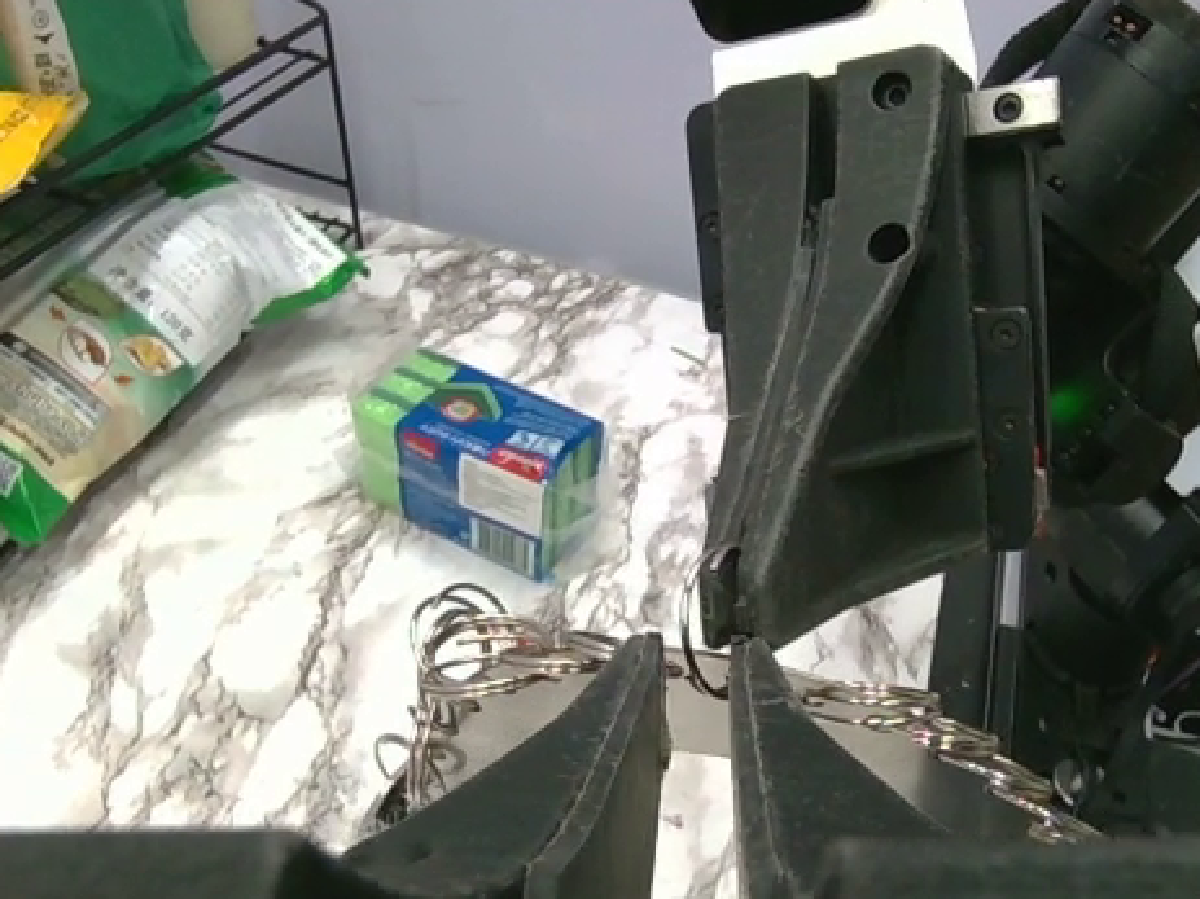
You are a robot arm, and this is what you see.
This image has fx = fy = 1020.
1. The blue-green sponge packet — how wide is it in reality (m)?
Around 0.090 m
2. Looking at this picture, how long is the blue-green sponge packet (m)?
Around 0.138 m
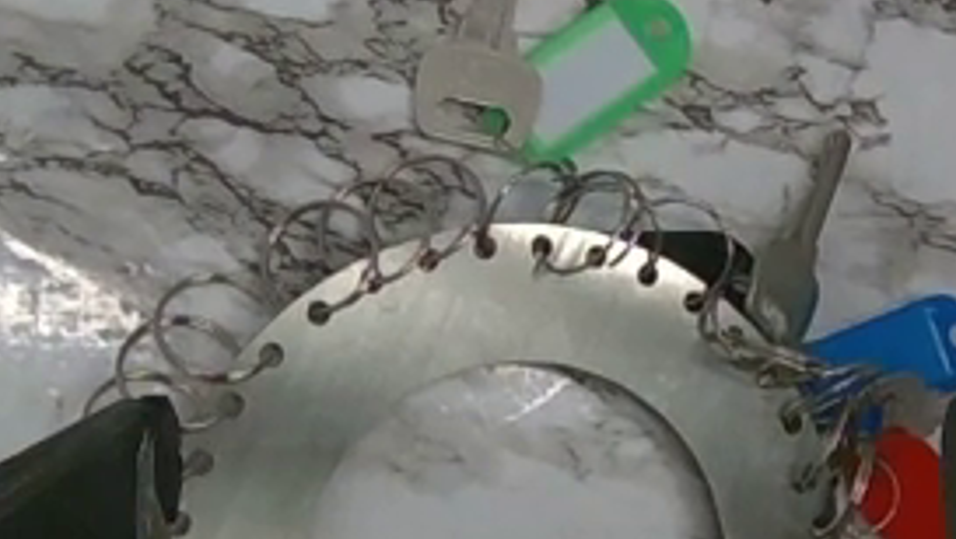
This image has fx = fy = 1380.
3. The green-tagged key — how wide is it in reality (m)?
Around 0.022 m
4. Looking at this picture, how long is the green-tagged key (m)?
Around 0.038 m
